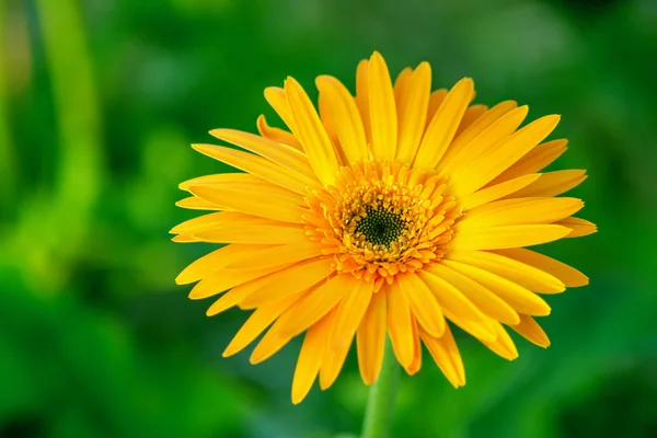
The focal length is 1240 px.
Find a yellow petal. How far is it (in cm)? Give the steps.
Pixel: (520, 212)
Opposite edges: (459, 222), (583, 204)
Size in pixels = √((583 − 459)² + (222 − 204)²) = 125 px
Real size ≈ 2.8 cm
Depth = focal length × real size / size in pixels = 1240 × 2.8 / 125 = 27.8 cm
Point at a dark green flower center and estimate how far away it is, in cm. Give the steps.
Pixel: (380, 227)
Opposite edges: (358, 223), (403, 229)
Size in pixels = √((403 − 358)² + (229 − 223)²) = 45 px
Real size ≈ 1.2 cm
Depth = focal length × real size / size in pixels = 1240 × 1.2 / 45 = 33.1 cm
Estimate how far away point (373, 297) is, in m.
0.280
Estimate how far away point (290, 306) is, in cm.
27.4
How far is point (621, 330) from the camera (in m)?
0.405
